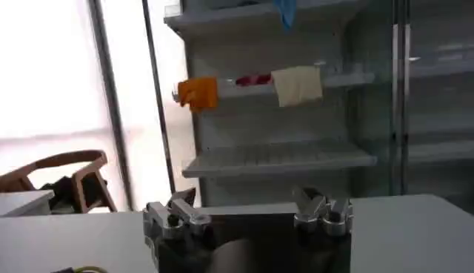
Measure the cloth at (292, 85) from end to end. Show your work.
Actual size ≈ 19.1 cm
Edges: (276, 89), (320, 81)
Size in pixels = sqrt((320 - 276)^2 + (89 - 81)^2) = 45 px
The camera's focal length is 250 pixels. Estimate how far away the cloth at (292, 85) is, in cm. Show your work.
Depth = focal length * actual size / size in pixels = 250 * 19.1 / 45 = 106.1 cm
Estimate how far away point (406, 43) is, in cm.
91.2
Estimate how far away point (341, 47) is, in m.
1.381
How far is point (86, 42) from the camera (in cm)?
176.6
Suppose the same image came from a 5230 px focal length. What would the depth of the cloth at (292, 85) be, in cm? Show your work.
Depth = focal length * actual size / size in pixels = 5230 * 19.1 / 45 = 2219.8 cm
